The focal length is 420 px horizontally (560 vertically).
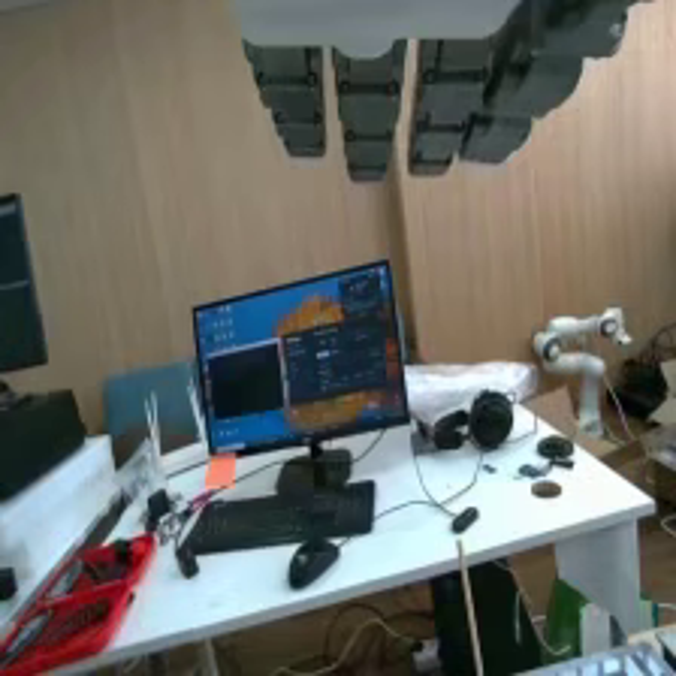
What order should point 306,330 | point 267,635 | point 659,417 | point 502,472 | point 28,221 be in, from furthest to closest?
point 28,221, point 659,417, point 267,635, point 306,330, point 502,472

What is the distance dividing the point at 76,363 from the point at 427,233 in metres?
2.310

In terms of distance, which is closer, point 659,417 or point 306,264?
point 659,417

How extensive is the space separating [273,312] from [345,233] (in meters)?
1.696

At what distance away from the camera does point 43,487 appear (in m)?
1.026

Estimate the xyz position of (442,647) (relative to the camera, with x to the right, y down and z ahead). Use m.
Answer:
(0.261, 0.616, 1.078)

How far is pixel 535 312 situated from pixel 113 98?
2877 millimetres

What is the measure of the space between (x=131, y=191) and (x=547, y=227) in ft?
8.786

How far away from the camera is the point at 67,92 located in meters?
2.583

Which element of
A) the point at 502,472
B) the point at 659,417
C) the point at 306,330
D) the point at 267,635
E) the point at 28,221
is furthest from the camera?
the point at 28,221

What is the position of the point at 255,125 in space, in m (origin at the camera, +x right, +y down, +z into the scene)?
(-0.555, -1.009, 2.614)

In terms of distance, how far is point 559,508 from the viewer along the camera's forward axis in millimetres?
795

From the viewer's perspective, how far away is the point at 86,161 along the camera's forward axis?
261.4 centimetres

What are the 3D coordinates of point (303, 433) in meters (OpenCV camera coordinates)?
(-0.102, 0.190, 1.081)

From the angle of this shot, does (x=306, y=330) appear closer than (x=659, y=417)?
Yes

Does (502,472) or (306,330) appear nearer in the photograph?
(502,472)

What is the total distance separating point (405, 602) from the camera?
5.711 feet

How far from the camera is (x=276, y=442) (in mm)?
1088

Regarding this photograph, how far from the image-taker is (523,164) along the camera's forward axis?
2.536 m

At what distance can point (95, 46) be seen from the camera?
2574mm

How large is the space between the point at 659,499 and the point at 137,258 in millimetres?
3085

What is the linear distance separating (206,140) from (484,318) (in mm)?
1951

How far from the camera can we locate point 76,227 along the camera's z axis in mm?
2618
